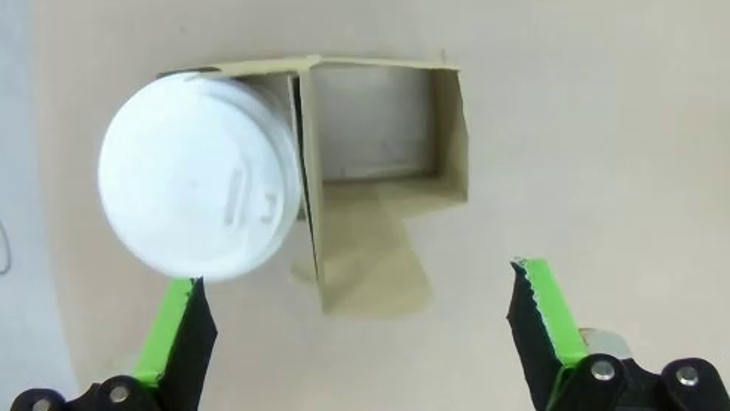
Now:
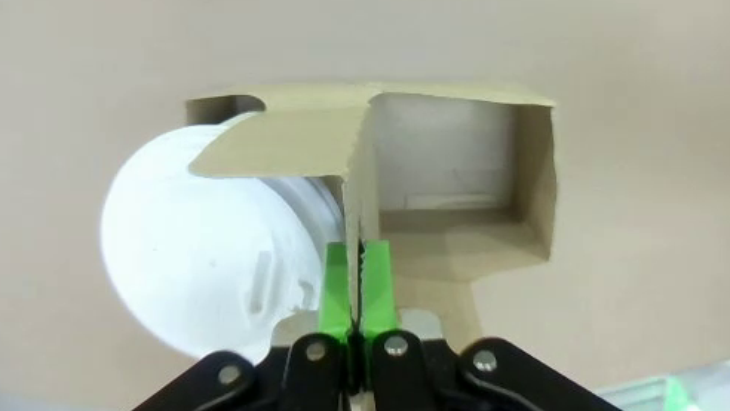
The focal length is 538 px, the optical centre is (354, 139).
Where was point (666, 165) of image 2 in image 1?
out of view
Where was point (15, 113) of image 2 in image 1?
hidden
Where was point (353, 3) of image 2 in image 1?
[599, 72]
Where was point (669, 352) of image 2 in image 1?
out of view
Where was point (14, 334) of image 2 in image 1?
out of view
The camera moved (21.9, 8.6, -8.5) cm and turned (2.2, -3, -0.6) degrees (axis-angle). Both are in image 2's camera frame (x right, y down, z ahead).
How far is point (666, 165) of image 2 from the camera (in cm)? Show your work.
Match in image 1: out of view, so can't triangulate
Depth by eye ≈ 49.0 cm
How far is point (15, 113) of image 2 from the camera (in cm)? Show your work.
Match in image 1: hidden, so can't triangulate
Depth by eye ≈ 47.7 cm
